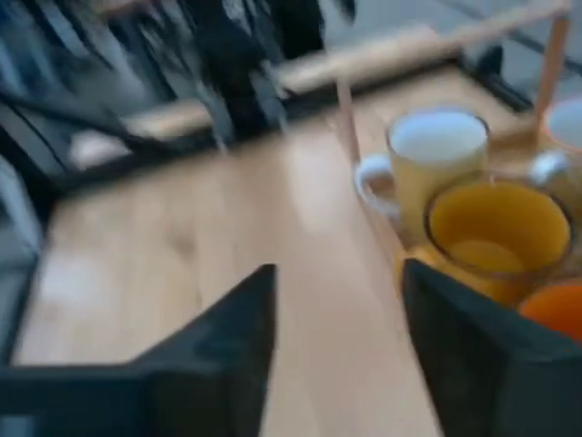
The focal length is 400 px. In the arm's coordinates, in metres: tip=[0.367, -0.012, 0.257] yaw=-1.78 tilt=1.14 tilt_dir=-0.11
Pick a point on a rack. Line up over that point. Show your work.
Rack: pixel (348, 119)
Going straight down, the gripper lands: below the picture
Gap right in the picture ≈ 0.010 m
Gap up in the picture ≈ 0.348 m
Picture right, in the arm's axes = (cos(yaw), sin(yaw)) = (cos(-1.78), sin(-1.78)) = (-0.208, -0.978)
Picture up, in the arm's axes = (-sin(yaw), cos(yaw)) = (0.978, -0.208)
Move = gap right × picture right + gap up × picture up = 0.010 × (-0.208, -0.978) + 0.348 × (0.978, -0.208) = (0.338, -0.082) m
Target = tip + move = (0.367, -0.012) + (0.338, -0.082) = (0.705, -0.094) m
Distance to move = √(0.338² + (-0.082)²) = 0.348 m
Lined up before the move (within 0.02 m)? 0.348 ≥ 0.02, so no
